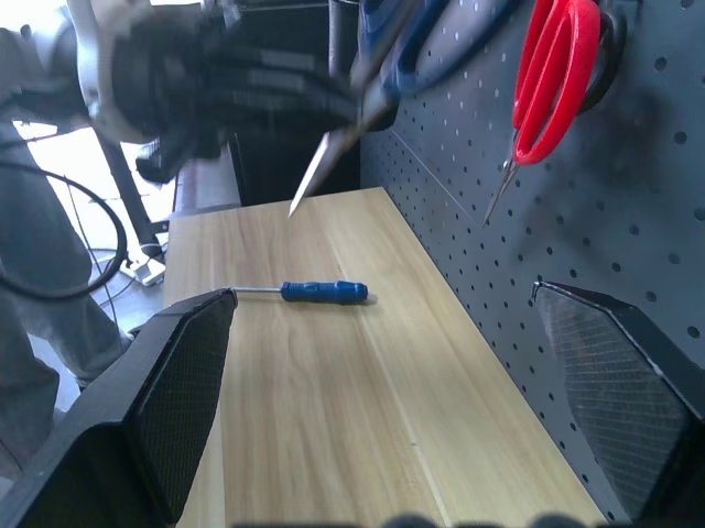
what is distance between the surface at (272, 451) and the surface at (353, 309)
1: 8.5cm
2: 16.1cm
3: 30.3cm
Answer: 2: 16.1cm
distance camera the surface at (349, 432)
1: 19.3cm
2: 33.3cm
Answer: 2: 33.3cm
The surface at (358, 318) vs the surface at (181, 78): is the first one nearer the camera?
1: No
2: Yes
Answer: 1: No
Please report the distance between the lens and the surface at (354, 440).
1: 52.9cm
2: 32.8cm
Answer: 2: 32.8cm
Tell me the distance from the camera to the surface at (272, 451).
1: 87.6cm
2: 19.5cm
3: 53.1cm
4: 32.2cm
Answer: 4: 32.2cm
